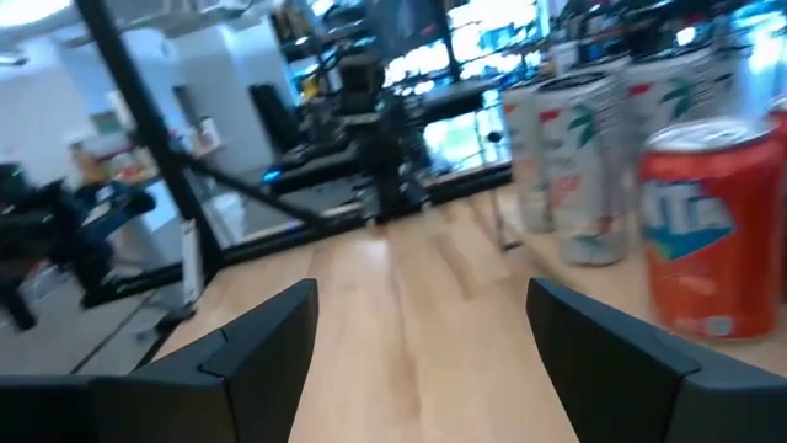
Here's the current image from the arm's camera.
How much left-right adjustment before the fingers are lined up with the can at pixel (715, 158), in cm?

15.2cm to the right

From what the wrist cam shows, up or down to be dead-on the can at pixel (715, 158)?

up

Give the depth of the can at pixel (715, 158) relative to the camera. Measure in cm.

19.9cm

